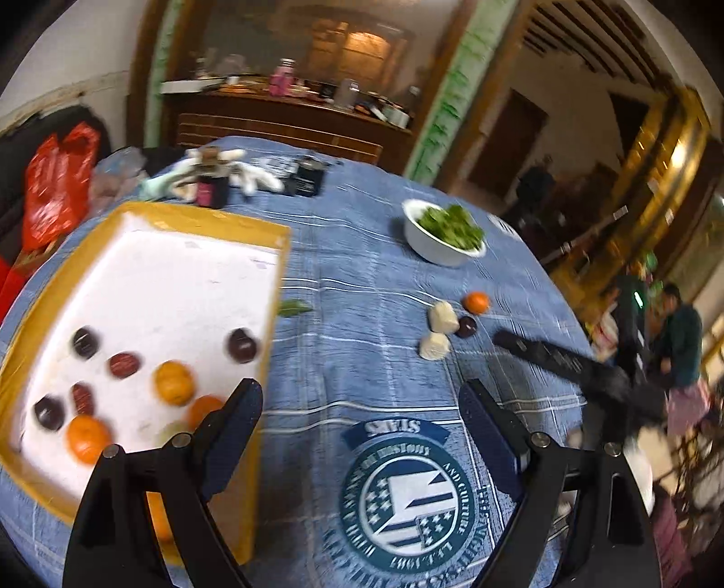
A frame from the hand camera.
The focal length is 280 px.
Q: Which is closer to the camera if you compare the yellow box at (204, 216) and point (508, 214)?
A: yellow box at (204, 216)
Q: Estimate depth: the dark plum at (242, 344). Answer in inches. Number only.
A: 7.8
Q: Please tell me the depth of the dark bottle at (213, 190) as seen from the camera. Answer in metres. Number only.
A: 0.329
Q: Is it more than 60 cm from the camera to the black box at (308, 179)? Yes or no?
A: no
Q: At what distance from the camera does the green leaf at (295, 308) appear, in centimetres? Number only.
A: 26.7
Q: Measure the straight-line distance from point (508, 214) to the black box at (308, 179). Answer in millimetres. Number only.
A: 3264
